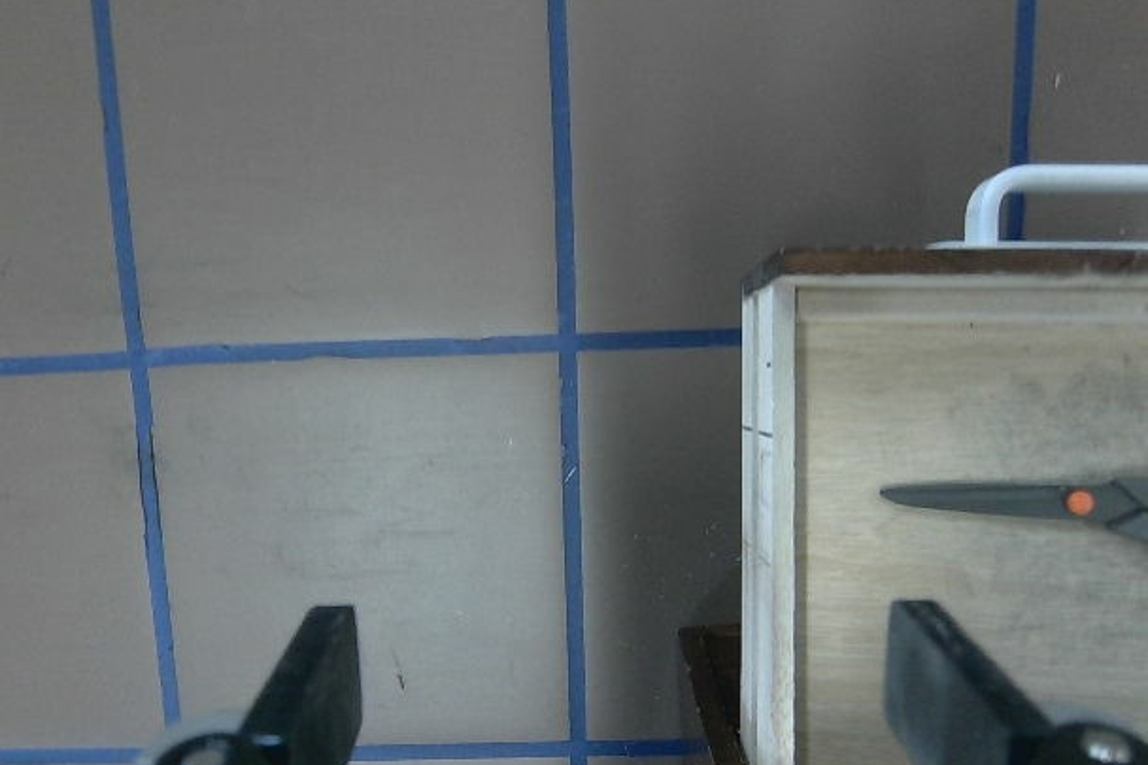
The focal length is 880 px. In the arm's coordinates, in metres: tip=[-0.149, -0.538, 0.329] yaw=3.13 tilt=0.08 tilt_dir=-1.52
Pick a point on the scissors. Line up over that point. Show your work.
Scissors: pixel (1116, 503)
Going straight down, the gripper lands at: (597, 387)
Gap right in the image: about 0.214 m
Gap up in the image: about -0.037 m
Image right, in the arm's axes = (cos(yaw), sin(yaw)) = (cos(3.13), sin(3.13)) = (-1.000, 0.012)
Image up, in the arm's axes = (-sin(yaw), cos(yaw)) = (-0.012, -1.000)
Move = gap right * image right + gap up * image up = 0.214 * (-1.000, 0.012) + (-0.037) * (-0.012, -1.000) = (-0.214, 0.040) m
Target = tip + move = (-0.149, -0.538) + (-0.214, 0.040) = (-0.363, -0.498) m
Distance to move = sqrt((-0.214)^2 + 0.040^2) = 0.218 m
Lined up before moving (within 0.02 m)? 0.218 >= 0.02, so no
